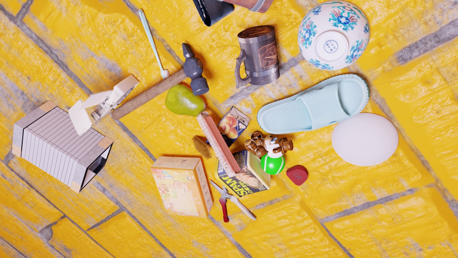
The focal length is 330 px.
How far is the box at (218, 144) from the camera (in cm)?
83.8
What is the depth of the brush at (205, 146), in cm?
91.2
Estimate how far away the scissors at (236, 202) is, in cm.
105.9
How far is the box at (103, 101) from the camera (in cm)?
86.7
